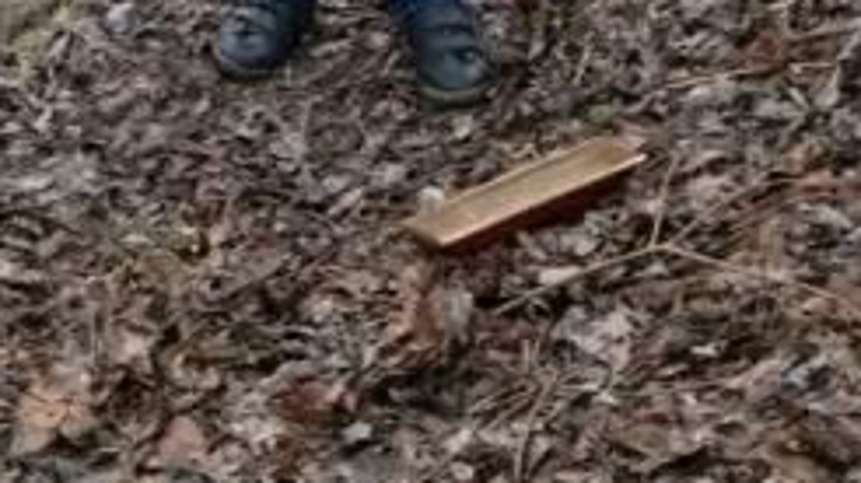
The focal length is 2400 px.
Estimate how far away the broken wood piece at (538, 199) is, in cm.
343.8
